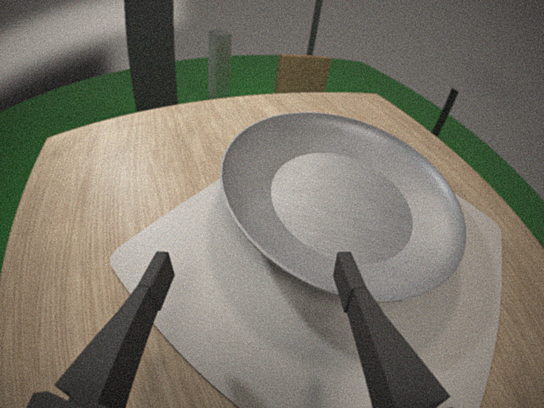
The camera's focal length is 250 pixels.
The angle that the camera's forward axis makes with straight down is 44°.
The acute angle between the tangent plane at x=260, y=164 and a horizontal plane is 25°.
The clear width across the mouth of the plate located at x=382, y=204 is 252 millimetres.
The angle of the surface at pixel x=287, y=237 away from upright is 68°.
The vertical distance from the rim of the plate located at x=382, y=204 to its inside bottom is 33 millimetres.
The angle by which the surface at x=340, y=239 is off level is 0°.
